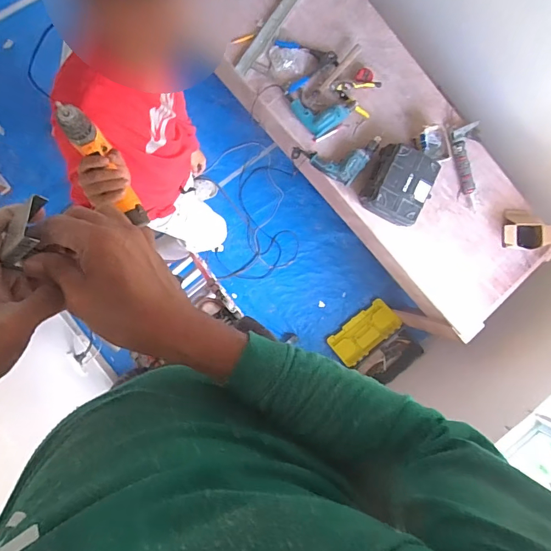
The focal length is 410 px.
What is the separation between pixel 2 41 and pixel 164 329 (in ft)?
7.788

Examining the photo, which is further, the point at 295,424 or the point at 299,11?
the point at 299,11

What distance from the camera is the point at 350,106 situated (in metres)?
1.572

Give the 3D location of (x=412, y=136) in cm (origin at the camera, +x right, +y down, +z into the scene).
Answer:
(56.3, -57.2, 170.5)

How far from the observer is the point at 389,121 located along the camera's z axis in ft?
5.050

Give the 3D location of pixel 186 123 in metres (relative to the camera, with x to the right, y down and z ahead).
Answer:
(-0.277, -0.471, 1.287)

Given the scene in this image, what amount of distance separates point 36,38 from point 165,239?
1268mm

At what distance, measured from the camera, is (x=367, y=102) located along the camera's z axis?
1.571 m

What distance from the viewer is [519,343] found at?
5.103 ft

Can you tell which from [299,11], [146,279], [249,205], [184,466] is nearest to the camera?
[184,466]

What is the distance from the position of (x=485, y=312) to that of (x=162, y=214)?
134.2 centimetres

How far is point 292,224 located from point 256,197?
0.235m

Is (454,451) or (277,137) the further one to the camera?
(277,137)

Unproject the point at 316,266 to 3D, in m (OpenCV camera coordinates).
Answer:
(0.221, -0.049, 2.243)

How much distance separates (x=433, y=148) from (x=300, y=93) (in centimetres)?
55.1

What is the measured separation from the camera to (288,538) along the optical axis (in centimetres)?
20.5

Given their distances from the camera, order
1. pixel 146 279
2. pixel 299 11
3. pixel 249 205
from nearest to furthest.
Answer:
pixel 146 279 → pixel 299 11 → pixel 249 205

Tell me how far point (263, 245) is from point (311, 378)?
1909mm

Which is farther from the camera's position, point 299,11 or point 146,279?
point 299,11

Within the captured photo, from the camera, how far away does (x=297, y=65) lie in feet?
5.085

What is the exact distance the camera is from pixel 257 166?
217.1 cm

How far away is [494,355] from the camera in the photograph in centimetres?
161.1

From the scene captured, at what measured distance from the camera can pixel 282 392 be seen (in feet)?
1.095
